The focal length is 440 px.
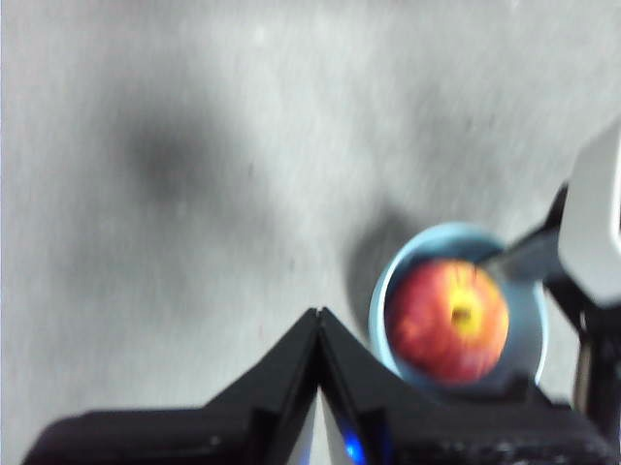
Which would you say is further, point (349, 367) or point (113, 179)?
point (113, 179)

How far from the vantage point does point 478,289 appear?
0.888 feet

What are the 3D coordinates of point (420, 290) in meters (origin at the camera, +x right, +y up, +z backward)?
(0.063, -0.035, -0.270)

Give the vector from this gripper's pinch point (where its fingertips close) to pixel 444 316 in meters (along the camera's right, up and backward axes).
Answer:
(0.076, -0.023, -0.131)

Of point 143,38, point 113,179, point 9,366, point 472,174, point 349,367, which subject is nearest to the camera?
point 349,367

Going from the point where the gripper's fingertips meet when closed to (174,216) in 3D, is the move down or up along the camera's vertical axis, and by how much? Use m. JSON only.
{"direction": "up", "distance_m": 0.038}

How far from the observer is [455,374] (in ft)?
0.88

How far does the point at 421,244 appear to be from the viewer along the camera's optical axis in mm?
281

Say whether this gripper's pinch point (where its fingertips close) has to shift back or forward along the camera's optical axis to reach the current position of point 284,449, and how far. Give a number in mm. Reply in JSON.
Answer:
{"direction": "back", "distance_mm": 54}

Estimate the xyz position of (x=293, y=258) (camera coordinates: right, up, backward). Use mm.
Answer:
(-17, -18, -310)

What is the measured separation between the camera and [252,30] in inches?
13.28

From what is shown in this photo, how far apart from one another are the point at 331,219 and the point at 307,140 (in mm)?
63

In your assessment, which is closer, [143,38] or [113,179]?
[113,179]

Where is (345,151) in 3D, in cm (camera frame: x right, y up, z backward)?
(2.2, 6.3, -33.9)

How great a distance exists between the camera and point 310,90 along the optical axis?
341mm

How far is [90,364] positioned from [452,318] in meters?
0.22

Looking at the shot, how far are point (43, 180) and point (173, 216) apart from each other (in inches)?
3.14

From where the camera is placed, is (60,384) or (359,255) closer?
(60,384)

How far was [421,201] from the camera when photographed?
0.35 meters

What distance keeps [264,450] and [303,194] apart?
26.5 centimetres

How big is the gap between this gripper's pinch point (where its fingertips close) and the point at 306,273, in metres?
0.18

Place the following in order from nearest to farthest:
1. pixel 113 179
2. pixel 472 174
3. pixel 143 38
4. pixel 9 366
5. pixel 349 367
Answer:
pixel 349 367 < pixel 9 366 < pixel 113 179 < pixel 143 38 < pixel 472 174

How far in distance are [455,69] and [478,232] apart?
17.2 cm

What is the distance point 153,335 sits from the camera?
27.5 cm

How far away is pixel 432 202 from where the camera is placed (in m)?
0.35

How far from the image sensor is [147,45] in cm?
31.2

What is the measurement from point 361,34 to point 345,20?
0.054 ft
